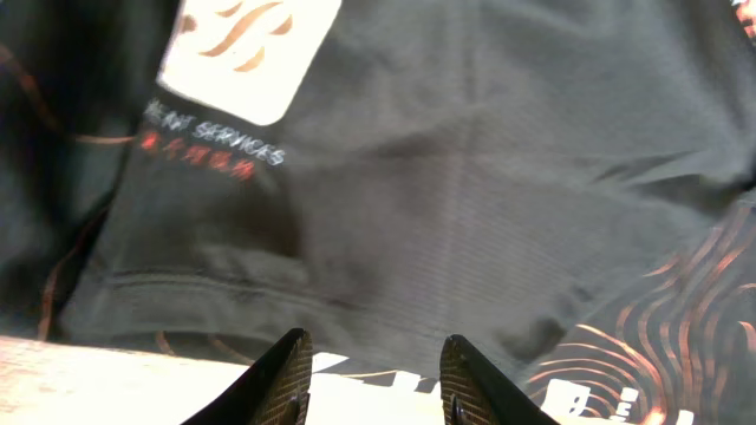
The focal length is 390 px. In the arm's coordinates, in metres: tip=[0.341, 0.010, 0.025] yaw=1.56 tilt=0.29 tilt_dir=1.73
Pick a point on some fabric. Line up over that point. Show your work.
Fabric: pixel (502, 157)
Spot straight below the gripper: (346, 274)
Error right in the picture ≈ 0.053 m
Error up in the picture ≈ 0.036 m
Picture right, in the arm's axes = (cos(yaw), sin(yaw)) = (cos(1.56), sin(1.56)) = (0.011, 1.000)
Picture up, in the arm's axes = (-sin(yaw), cos(yaw)) = (-1.000, 0.011)
Move = error right × picture right + error up × picture up = 0.053 × (0.011, 1.000) + 0.036 × (-1.000, 0.011) = (-0.035, 0.053) m
Goal = tip + move = (0.341, 0.010) + (-0.035, 0.053) = (0.306, 0.063) m
Length of the move = √((-0.035)² + 0.053²) = 0.064 m
Lined up before the move (within 0.02 m)? 0.064 ≥ 0.02, so no
